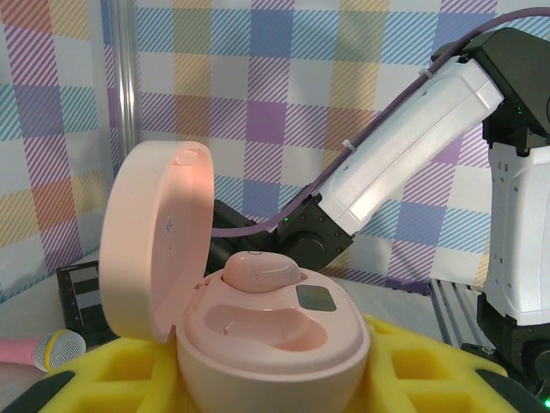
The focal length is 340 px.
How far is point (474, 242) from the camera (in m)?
0.688
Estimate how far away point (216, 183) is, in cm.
81.1
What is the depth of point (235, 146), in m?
0.772
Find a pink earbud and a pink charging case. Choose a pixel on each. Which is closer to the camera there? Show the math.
Pink earbud: pixel (251, 271), depth: about 8.3 cm
Pink charging case: pixel (249, 367), depth: about 5.2 cm
Compare the depths: 5.2 < 8.3
Answer: pink charging case
